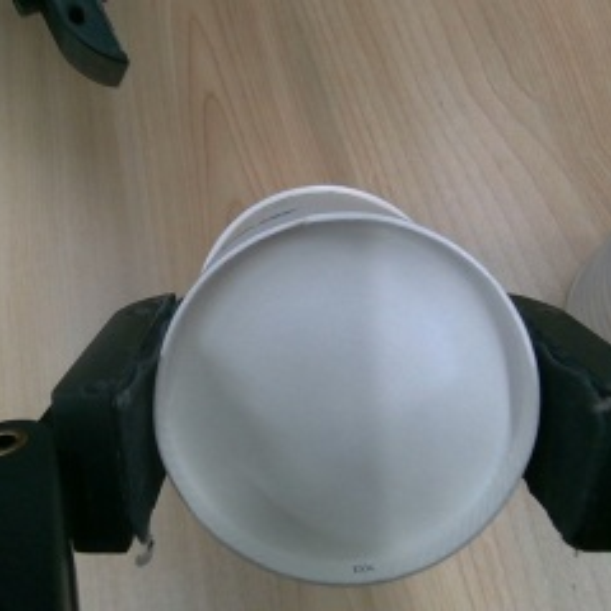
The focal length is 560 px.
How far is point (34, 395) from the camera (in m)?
0.225
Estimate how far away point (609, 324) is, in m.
0.165
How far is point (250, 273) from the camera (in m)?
0.073
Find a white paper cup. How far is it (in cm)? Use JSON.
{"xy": [347, 380], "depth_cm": 7.5}
